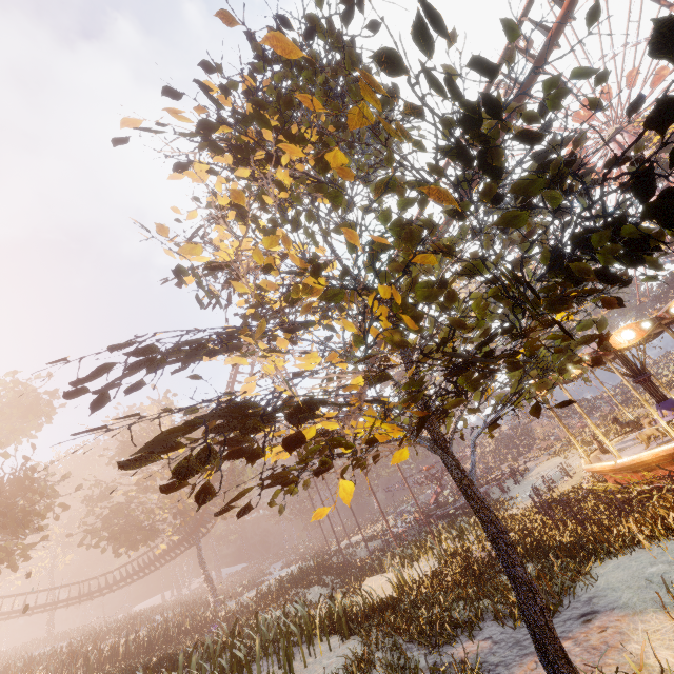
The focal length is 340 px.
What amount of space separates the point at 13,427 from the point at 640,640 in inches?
1021

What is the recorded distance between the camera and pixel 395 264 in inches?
102

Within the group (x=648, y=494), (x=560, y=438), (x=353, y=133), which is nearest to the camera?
(x=353, y=133)

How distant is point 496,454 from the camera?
5238 centimetres

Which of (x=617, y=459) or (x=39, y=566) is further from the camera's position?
(x=39, y=566)

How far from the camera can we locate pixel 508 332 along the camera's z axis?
2.44 metres

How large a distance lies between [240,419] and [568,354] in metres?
4.10

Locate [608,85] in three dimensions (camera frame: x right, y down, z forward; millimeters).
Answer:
(32288, -29906, 40125)

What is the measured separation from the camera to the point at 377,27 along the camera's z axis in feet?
12.2

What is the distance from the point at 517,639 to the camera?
16.8 ft

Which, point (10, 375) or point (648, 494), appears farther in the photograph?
point (10, 375)

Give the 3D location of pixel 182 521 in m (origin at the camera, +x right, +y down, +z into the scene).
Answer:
(-13.00, 15.57, 28.39)

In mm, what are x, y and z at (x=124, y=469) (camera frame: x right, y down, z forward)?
(-885, 551, 1405)

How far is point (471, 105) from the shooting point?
5.57 ft

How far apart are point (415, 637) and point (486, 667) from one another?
191 cm

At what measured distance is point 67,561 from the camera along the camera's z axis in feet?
184

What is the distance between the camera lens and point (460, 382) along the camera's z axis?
260 centimetres

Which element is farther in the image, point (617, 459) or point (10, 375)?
point (10, 375)

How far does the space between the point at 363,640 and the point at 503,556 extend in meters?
6.80

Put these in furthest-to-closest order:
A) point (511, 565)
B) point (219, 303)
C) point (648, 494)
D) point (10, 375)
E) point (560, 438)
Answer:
point (560, 438)
point (10, 375)
point (648, 494)
point (511, 565)
point (219, 303)

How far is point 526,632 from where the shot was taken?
5207 mm

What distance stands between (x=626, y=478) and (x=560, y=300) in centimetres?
1430

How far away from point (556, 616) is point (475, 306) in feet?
19.5
